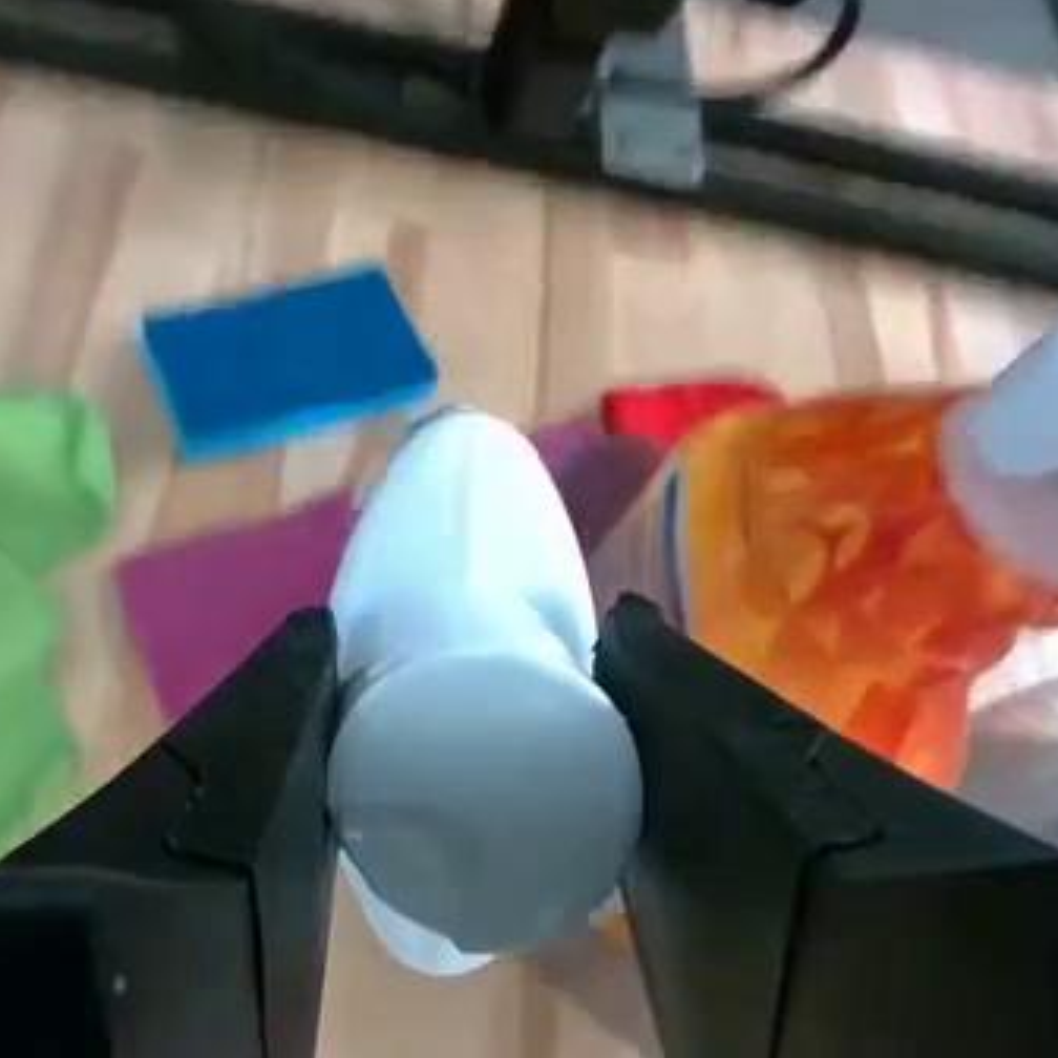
**Question:** Work out how far the white bottle at 483,744 is from the camera's viewpoint.
**Answer:** It's 3.3 inches away.

**Question:** Work out how far the magenta cloth at 215,587 is from the camera's viewpoint.
**Answer:** It's 14.1 inches away.

**Question:** Work out how far the blue sponge at 294,360 is from the camera's viewpoint.
**Answer:** It's 15.8 inches away.

**Question:** Compute the real length of the blue sponge at 294,360.
**Answer:** Probably 4.1 inches.

